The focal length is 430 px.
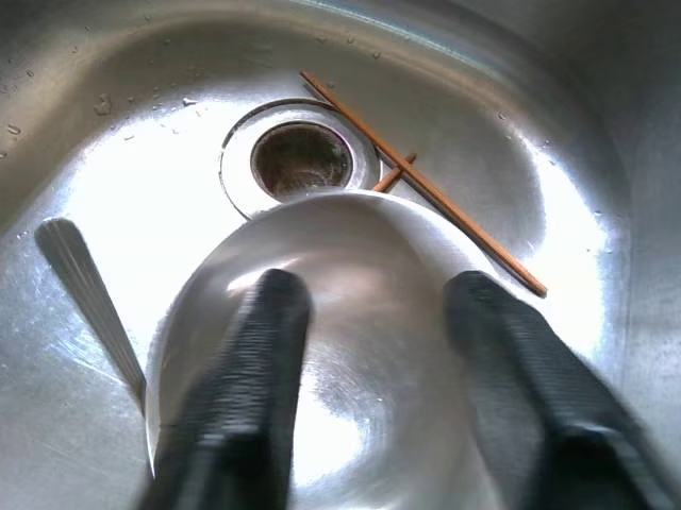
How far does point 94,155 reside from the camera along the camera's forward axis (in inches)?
10.52

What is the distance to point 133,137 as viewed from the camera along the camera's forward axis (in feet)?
0.901

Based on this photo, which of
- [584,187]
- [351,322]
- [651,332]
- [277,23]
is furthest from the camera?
[277,23]

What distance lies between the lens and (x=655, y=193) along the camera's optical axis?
21.0cm

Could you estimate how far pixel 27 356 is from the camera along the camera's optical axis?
221mm

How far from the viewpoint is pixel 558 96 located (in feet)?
0.849

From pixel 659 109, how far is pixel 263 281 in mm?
216

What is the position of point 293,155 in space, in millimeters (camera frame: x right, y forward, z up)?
(-32, 287, 62)

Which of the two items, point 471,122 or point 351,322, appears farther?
point 471,122

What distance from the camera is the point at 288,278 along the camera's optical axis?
0.095 metres

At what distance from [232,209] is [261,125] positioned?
64 millimetres

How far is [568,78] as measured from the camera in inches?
9.81

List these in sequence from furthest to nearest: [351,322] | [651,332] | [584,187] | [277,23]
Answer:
[277,23], [584,187], [651,332], [351,322]

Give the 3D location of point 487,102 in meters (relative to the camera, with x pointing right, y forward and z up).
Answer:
(0.098, 0.288, 0.098)

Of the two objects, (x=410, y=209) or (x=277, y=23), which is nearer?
(x=410, y=209)

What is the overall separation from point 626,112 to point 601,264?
0.080 m

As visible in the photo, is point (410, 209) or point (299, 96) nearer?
point (410, 209)

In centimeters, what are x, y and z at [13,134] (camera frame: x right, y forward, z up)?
(-19.8, 25.9, 6.9)

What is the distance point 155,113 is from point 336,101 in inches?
4.72

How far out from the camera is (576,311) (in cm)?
23.0

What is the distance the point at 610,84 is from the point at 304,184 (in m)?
0.181

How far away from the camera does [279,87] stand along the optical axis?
11.70 inches

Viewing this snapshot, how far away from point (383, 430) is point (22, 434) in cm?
18.3
